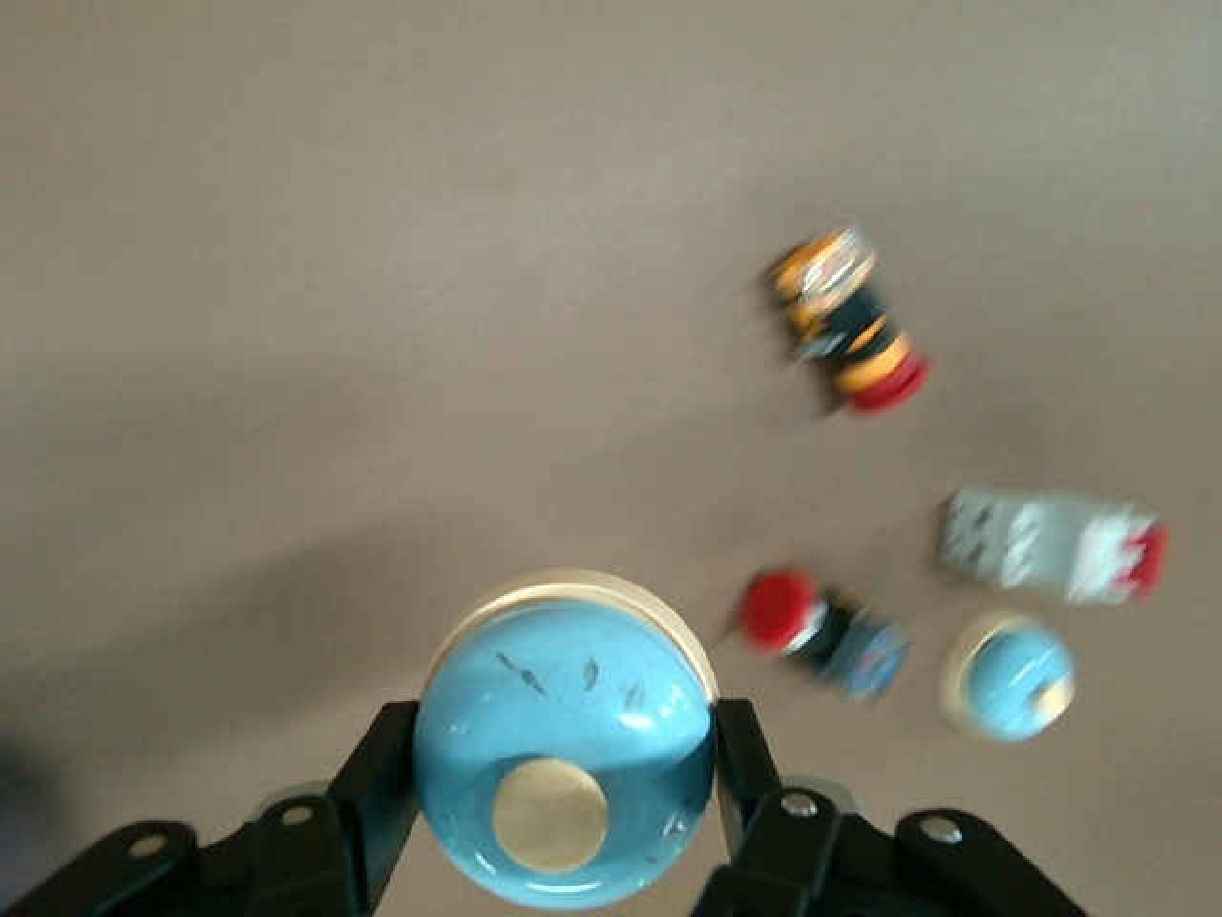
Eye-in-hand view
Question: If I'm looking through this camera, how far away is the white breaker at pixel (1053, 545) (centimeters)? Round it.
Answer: 35

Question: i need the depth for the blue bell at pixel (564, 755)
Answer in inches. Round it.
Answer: 5

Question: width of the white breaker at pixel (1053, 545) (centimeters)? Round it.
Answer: 5

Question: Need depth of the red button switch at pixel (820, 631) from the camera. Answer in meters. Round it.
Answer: 0.34

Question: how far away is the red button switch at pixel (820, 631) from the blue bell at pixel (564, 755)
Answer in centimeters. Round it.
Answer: 24

